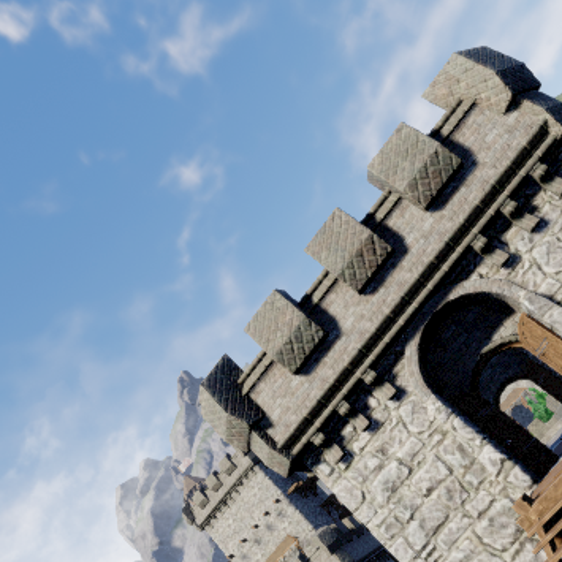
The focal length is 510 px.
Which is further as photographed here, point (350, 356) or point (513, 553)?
point (350, 356)

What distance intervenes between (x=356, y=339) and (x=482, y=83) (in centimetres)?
658

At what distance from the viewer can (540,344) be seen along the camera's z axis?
11374 millimetres

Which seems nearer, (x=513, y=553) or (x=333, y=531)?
(x=513, y=553)

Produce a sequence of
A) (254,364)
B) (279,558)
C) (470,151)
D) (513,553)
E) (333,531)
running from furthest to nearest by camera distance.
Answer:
(279,558), (333,531), (254,364), (470,151), (513,553)

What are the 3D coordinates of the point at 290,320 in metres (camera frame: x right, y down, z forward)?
(0.28, 1.03, 12.56)

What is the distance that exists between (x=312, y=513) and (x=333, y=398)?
4476 cm

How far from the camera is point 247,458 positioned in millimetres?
53606

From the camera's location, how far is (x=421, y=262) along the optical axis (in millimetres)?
11971

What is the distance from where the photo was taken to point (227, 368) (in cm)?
1373

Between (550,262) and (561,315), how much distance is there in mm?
1309

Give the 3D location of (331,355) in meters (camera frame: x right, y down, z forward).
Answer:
(1.29, 1.88, 12.35)

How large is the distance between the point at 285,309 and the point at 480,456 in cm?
571

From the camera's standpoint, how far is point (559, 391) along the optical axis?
1709 centimetres

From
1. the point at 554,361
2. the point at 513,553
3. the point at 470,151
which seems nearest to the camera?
the point at 513,553

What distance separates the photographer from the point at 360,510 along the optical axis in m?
11.4

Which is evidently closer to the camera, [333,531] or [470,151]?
[470,151]

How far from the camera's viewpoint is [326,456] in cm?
1215

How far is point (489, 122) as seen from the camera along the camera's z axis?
12.2 m

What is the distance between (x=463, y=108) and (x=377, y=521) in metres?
10.0

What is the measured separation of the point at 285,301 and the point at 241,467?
45.7 metres

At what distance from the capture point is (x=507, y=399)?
237 ft

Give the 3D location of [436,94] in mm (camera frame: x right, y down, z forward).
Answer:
(3935, -4565, 13230)
